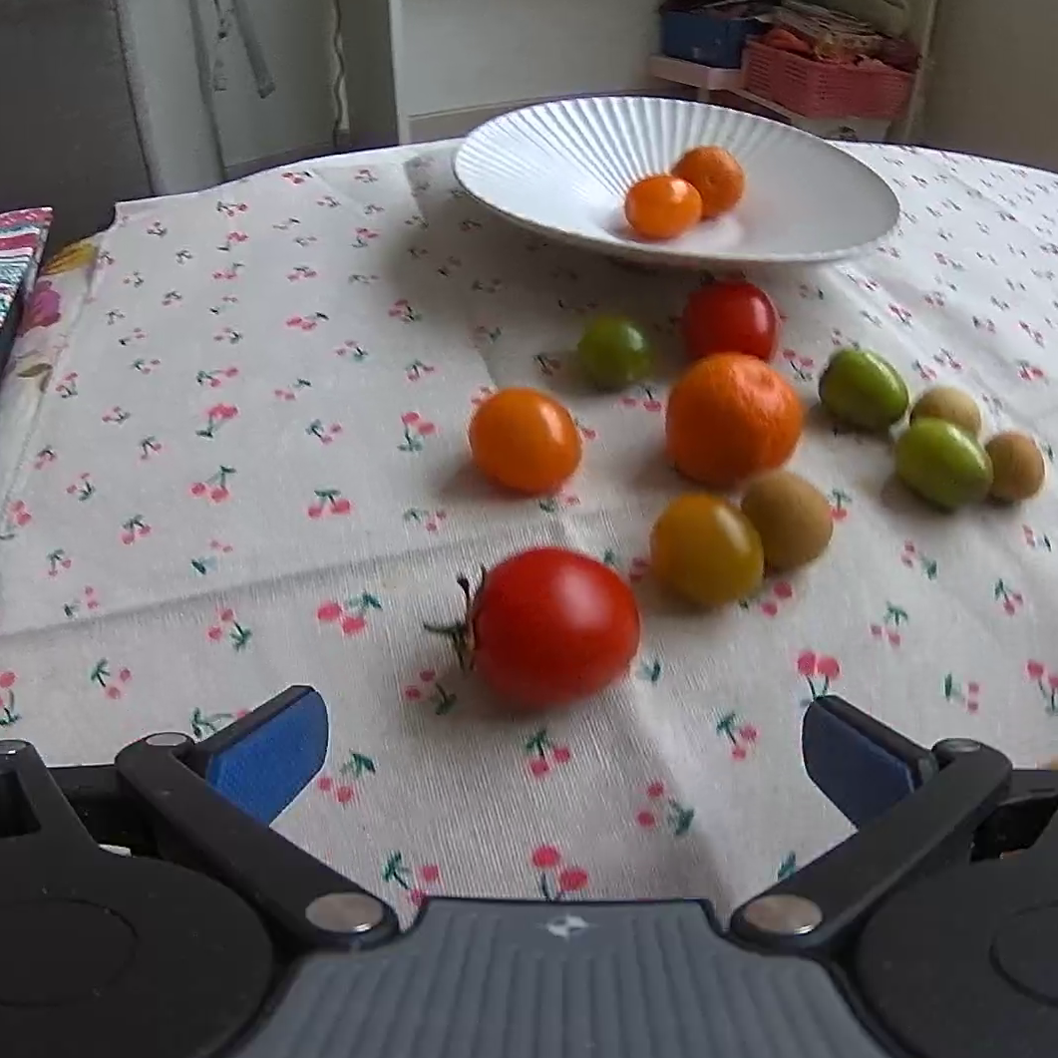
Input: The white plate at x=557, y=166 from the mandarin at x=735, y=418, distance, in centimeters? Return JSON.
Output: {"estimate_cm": 21.4}
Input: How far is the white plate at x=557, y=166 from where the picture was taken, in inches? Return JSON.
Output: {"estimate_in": 13.7}
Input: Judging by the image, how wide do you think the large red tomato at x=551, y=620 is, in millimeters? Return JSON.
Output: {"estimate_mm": 38}
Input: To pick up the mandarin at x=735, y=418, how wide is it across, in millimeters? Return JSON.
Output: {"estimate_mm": 42}
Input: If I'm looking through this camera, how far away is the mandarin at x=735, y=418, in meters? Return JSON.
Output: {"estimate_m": 0.209}
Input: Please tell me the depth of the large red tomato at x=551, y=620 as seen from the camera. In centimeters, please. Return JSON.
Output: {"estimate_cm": 16.1}
